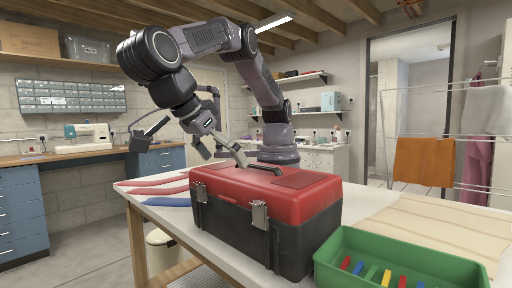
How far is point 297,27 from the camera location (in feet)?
9.323

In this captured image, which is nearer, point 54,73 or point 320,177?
point 320,177

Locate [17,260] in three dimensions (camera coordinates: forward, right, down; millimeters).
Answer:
(1907, -2021, 987)

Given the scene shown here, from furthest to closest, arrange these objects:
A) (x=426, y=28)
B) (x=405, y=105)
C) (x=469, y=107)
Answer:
(x=405, y=105) > (x=426, y=28) > (x=469, y=107)

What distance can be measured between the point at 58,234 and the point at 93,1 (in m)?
2.401

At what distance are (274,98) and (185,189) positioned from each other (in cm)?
61.2

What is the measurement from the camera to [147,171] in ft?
8.375

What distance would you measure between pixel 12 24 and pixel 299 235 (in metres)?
2.919

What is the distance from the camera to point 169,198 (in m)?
0.919

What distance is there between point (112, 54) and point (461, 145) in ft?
13.180

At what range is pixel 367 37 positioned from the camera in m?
2.748

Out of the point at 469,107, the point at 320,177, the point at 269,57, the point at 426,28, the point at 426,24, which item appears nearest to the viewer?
the point at 320,177

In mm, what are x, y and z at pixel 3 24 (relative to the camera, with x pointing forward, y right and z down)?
(1906, -2139, -1012)

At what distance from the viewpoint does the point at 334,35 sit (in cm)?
304.2

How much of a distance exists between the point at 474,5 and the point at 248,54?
2.815 m

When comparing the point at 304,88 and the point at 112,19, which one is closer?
the point at 112,19

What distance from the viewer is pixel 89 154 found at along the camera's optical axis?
2140 mm

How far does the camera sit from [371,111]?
173.26 inches

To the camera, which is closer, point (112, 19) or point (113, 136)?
point (112, 19)

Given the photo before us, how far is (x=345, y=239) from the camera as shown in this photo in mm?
537

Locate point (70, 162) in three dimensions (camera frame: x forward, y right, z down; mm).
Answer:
(2519, -2077, 207)

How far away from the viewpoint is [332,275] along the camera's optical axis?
0.398 metres

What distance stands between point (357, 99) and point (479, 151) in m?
1.317
